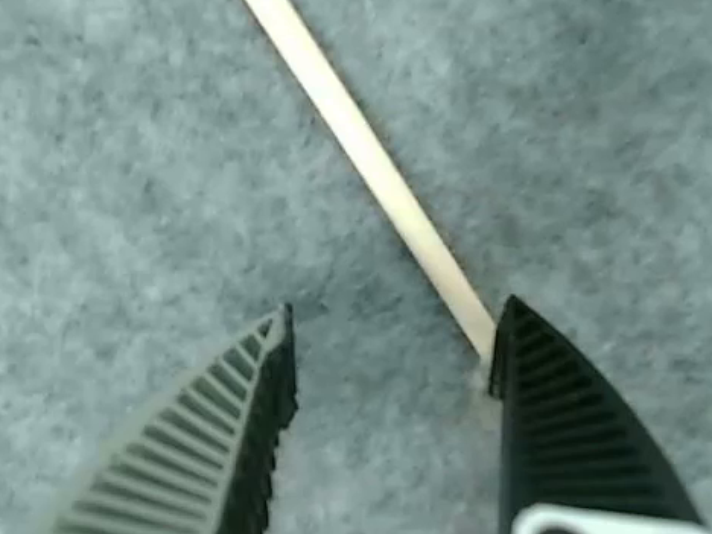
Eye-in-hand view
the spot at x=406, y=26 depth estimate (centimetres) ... 12
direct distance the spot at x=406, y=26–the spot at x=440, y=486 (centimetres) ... 9
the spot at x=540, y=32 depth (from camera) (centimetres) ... 13
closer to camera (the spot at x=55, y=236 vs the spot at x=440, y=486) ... spot at x=55, y=236
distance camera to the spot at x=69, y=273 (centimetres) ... 12
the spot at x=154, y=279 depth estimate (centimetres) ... 12
